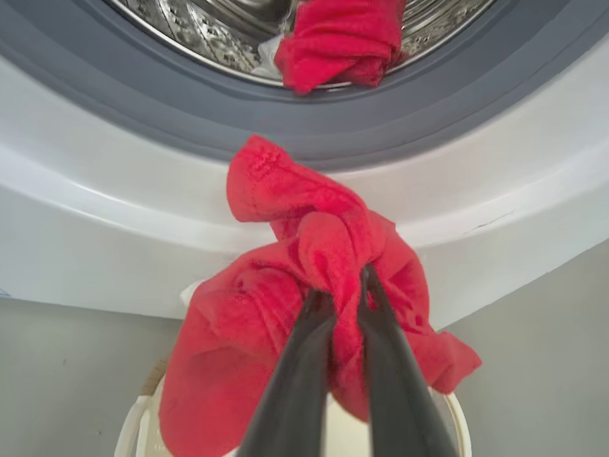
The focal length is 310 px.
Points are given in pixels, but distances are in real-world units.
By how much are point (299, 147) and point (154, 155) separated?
9.5 centimetres

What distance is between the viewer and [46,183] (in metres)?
0.230

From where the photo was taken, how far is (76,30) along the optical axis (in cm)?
18.5

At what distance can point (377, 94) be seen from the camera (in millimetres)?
205

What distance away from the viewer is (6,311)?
402 millimetres

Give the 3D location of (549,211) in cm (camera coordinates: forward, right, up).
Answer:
(19.2, 16.9, 1.1)

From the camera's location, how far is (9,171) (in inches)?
8.61

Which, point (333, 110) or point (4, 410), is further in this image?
point (4, 410)

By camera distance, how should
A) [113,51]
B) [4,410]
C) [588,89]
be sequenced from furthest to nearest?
[4,410]
[113,51]
[588,89]

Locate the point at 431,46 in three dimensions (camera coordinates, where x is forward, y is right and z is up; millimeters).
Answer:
(183, 80, 116)

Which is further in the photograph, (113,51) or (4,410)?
(4,410)

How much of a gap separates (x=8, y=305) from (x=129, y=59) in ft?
1.239

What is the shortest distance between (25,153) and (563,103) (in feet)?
1.080

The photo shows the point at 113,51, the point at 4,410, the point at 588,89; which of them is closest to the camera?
the point at 588,89

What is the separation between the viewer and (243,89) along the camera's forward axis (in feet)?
0.729

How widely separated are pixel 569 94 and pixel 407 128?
8.6 cm

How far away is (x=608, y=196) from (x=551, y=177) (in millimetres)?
39

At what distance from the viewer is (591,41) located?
11.9 cm

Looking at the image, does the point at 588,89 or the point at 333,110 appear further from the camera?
the point at 333,110

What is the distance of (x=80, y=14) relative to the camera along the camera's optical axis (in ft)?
0.627

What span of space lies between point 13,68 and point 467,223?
0.290 m

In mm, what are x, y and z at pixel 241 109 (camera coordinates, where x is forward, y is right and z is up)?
(221, -44, 83)

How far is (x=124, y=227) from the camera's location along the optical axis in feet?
0.845
